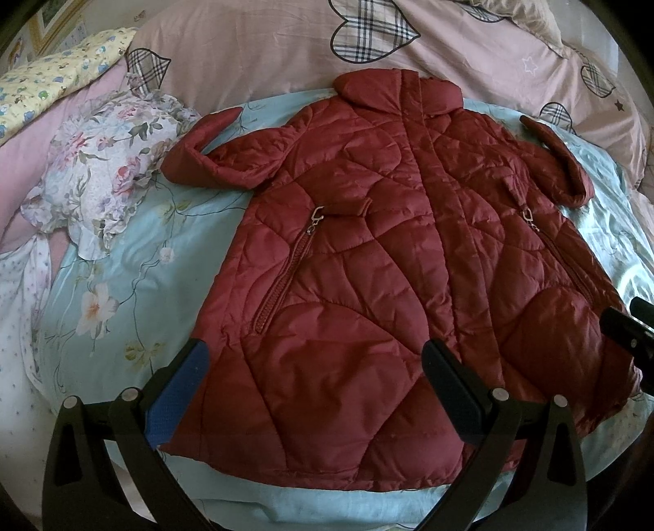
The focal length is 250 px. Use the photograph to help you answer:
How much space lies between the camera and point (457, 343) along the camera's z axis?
20.3cm

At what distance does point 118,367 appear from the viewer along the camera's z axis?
0.779 feet

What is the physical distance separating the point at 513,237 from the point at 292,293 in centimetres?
27.6

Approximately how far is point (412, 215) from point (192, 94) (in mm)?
617

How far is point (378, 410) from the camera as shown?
0.170 m

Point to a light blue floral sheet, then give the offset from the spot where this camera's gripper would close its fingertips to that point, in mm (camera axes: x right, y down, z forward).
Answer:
[135, 253], offset (-313, -60, 226)

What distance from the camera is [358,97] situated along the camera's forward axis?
394mm

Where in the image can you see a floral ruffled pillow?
(106, 172)

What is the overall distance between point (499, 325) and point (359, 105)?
0.436 m

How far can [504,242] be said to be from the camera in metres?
0.241

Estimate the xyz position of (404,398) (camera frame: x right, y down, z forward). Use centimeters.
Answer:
(7.1, 10.5, 17.7)

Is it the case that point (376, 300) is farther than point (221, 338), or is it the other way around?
point (376, 300)

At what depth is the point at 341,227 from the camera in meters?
0.286

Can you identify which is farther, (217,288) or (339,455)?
(217,288)

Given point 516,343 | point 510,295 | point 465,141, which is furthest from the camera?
point 465,141

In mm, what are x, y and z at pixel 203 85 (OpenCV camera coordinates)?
(-282, -457, 464)

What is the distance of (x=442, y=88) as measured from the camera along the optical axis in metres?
0.365

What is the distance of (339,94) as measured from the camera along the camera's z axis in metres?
0.415

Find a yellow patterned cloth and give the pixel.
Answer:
[53,77]

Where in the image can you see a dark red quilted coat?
(368, 244)

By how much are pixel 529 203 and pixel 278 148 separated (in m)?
0.397
